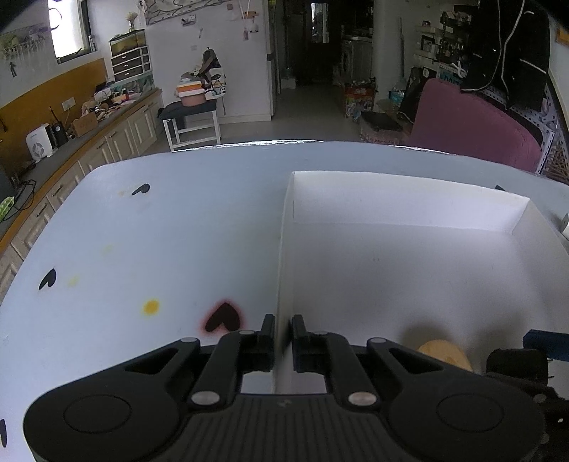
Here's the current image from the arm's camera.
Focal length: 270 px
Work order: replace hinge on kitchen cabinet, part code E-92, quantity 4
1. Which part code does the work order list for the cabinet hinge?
E-92
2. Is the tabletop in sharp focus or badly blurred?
Fairly sharp
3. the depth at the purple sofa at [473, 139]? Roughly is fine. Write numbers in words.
seventy-two centimetres
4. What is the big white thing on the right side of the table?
An open white box or bin
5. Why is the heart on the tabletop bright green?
The heart on the tabletop is actually dark red, not bright green.
